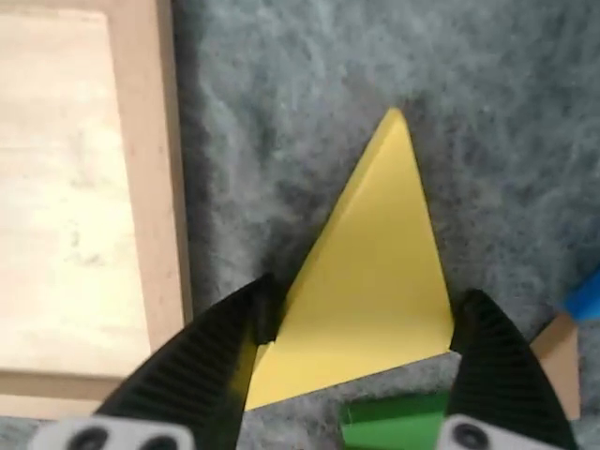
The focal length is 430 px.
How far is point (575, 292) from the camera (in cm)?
11.1
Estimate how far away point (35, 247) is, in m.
0.112
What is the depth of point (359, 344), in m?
0.117
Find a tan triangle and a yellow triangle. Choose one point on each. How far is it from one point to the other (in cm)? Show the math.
Tan triangle: pixel (555, 346), depth ≈ 11.6 cm
Yellow triangle: pixel (367, 307), depth ≈ 11.1 cm
Offset in the image plane ≈ 5.3 cm
Depth offset = 11.6 − 11.1 = 0.5 cm
Straight-line distance = √(offset in the image plane² + depth offset²) = √(5.3² + 0.5²) = 5.3 cm
